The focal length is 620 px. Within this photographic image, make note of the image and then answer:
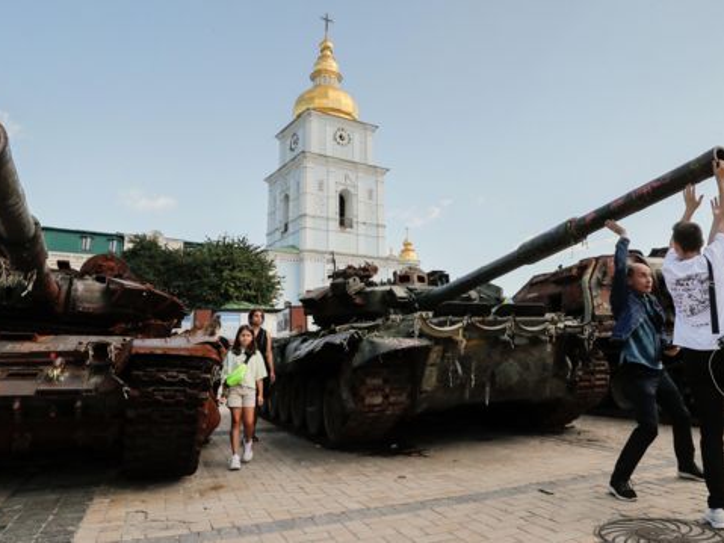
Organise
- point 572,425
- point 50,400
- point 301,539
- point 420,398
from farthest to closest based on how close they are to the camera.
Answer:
point 572,425 → point 420,398 → point 50,400 → point 301,539

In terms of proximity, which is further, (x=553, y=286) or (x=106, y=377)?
(x=553, y=286)

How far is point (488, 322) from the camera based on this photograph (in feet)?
22.2

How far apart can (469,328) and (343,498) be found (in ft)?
7.82

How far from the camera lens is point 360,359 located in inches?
250

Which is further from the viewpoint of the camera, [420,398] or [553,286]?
[553,286]

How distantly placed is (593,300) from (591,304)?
0.29 ft

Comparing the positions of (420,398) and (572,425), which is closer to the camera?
(420,398)

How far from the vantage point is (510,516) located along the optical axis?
4.33 metres

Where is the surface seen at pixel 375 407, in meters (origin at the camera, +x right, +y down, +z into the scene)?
(0.15, 1.45, 6.60)

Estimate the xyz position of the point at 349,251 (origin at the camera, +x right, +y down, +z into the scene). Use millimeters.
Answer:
(-917, -1560, 49285)

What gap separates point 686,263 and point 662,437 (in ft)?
15.8

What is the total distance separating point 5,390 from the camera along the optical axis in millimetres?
4825

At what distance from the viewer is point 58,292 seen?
625cm

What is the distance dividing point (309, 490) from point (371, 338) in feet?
5.52

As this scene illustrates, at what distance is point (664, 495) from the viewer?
15.2 ft

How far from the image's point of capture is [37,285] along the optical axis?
5871mm

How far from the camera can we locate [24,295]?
5.89 metres

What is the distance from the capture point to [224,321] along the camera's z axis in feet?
75.6

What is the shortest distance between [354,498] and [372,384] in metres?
1.60

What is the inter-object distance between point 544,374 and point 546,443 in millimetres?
942

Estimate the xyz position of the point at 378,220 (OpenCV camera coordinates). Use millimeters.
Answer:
(1414, -4233, 50938)

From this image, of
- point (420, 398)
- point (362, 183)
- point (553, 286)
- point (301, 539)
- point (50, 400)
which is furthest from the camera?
point (362, 183)
